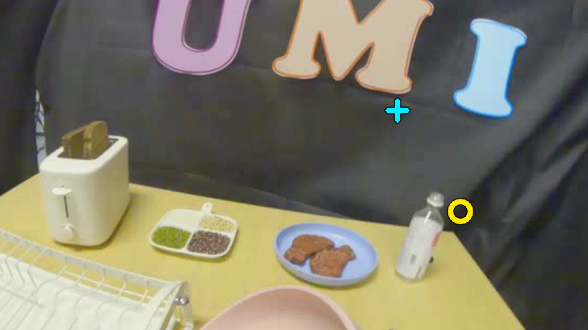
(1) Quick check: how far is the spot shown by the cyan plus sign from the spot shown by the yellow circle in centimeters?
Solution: About 37.1 cm
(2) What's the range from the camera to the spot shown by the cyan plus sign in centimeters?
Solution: About 87.4 cm
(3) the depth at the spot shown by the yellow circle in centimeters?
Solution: About 88.8 cm
